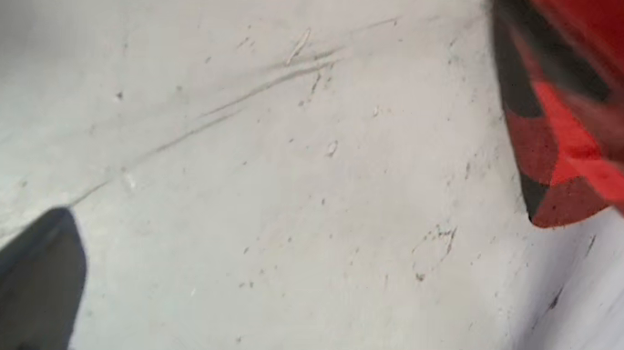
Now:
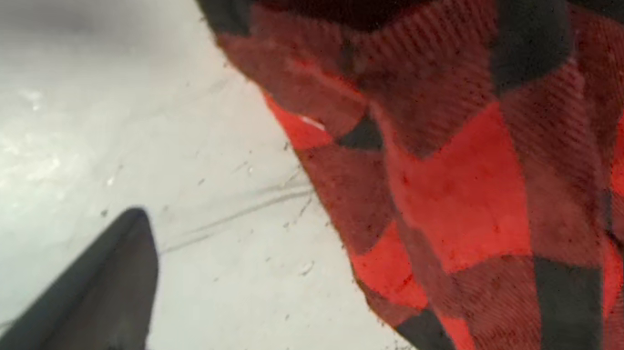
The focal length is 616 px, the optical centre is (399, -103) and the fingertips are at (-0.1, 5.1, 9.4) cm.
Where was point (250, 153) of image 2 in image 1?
[250, 28]
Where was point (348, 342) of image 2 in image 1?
[390, 227]
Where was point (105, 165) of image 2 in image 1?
[110, 44]
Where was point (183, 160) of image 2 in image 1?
[185, 37]
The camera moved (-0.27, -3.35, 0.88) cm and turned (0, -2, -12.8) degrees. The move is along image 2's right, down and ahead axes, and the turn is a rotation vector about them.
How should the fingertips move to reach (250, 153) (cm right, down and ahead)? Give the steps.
Same point in image 1: (250, 28)
Lens distortion: small
With the camera's turn undone = (250, 28) rotated by (0, 2, 12.8) degrees = (247, -7)
Shift in y = -7 - 153 = -160 px
Pixels from centre = -7 - (-103) = 96 px
Depth = (focal length × move down - pixels from centre × move ahead) / shift = (616 × (-3.35) - 96 × 0.88) / (-160) = (-2063.6 - 84.48) / (-160) = -2148.08 / (-160) = 13.4 cm
Right of the camera ≈ -3.2 cm
Down from the camera ≈ 5.2 cm
From the fingertips = (right, down, depth) - fingertips = (-3.2, 5.2, 13.4) - (-0.1, 5.1, 9.4) = (-3.1, 0.1, 4.0) cm
Is that point where the fingertips would close? no
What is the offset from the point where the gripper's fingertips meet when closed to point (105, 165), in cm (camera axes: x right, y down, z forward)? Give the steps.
Same point in image 1: (110, 44)
Lens distortion: small
With the camera's turn undone = (110, 44) rotated by (0, 2, 12.8) degrees = (111, -23)
Shift in y = -23 - 165 = -188 px
Pixels from centre = -23 - (-103) = 80 px
Depth = (focal length × move down - pixels from centre × move ahead) / shift = (616 × (-3.35) - 80 × 0.88) / (-188) = (-2063.6 - 70.4) / (-188) = -2134 / (-188) = 11.4 cm
Right of the camera ≈ -5.4 cm
Down from the camera ≈ 4.6 cm
From the fingertips = (right, down, depth) - fingertips = (-5.4, 4.6, 11.4) - (-0.1, 5.1, 9.4) = (-5.3, -0.5, 2.0) cm
Is that point where the fingertips would close? no
